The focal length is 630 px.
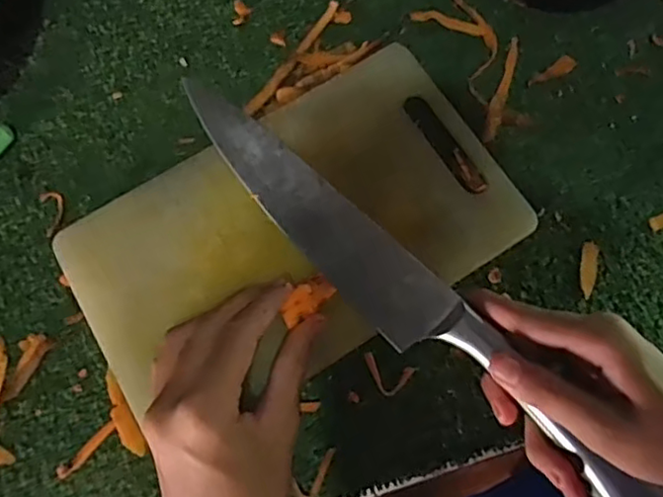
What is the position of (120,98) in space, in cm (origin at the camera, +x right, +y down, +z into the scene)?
(-13.5, -9.8, 40.8)

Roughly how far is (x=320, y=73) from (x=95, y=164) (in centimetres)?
15.1

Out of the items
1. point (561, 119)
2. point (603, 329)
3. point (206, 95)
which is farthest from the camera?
point (561, 119)

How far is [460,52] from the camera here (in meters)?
0.400

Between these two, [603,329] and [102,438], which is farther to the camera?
[102,438]

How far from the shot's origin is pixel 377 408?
347mm

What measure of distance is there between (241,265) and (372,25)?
0.180 metres

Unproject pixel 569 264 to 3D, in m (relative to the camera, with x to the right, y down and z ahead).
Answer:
(0.139, 0.008, 0.363)

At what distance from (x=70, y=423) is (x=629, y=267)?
322mm

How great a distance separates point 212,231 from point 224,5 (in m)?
0.161

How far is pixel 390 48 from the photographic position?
39.7cm

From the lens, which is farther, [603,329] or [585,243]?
[585,243]

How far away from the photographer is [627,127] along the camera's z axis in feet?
1.276

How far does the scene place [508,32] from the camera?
1.329 feet

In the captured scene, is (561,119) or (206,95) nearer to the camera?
(206,95)

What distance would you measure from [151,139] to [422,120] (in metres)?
0.170

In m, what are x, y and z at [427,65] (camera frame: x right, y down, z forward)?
(0.062, -0.118, 0.395)

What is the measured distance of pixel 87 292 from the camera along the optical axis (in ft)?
1.186

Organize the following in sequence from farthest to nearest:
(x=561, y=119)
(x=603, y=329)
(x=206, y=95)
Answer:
(x=561, y=119) > (x=206, y=95) > (x=603, y=329)

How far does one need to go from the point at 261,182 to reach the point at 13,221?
160 millimetres

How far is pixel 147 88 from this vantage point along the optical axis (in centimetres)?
40.7

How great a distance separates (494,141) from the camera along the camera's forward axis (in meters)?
0.381

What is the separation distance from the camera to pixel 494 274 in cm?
36.1
